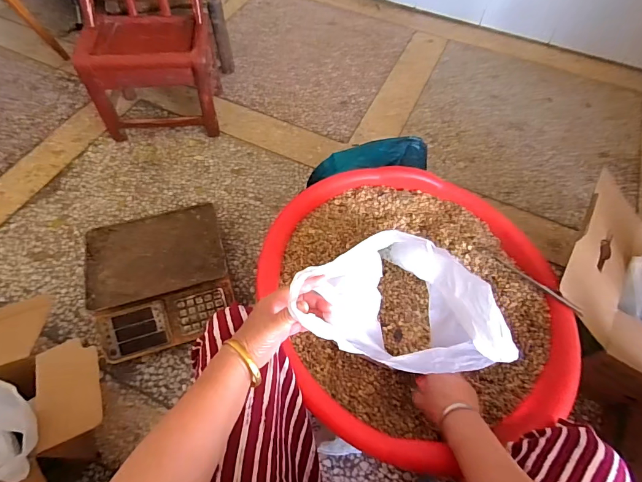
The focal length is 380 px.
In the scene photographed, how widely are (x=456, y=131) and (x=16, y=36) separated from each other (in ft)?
6.288

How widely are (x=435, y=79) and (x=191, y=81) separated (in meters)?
1.017

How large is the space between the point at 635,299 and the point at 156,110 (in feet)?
5.120

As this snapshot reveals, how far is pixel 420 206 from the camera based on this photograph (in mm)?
851

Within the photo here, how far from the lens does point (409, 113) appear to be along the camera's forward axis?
1.456 meters

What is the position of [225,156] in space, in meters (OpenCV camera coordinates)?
(-0.335, -0.297, 1.304)

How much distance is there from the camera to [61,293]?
3.415ft

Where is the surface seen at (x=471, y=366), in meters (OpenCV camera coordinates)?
(0.205, 0.172, 0.522)

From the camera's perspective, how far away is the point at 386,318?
661mm

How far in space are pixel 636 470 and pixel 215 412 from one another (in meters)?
0.829

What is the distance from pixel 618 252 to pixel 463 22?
5.077ft

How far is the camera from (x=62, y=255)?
1.100 m

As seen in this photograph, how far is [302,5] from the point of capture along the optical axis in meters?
1.839

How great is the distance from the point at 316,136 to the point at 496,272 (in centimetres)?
83.3

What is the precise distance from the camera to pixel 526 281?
0.773m

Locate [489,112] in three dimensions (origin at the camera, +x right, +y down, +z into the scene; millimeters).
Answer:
(675, -516, 1513)

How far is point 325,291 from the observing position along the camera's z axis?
49.2cm

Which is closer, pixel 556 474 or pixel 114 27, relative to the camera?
pixel 556 474

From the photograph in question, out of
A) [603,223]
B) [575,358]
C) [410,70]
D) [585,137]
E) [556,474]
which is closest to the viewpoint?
[556,474]

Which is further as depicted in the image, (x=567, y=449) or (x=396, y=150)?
(x=396, y=150)

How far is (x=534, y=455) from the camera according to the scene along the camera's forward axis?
1.569 ft

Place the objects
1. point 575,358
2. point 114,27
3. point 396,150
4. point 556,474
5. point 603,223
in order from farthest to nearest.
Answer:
point 114,27 > point 396,150 > point 603,223 > point 575,358 > point 556,474

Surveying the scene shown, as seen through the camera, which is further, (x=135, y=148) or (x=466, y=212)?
(x=135, y=148)
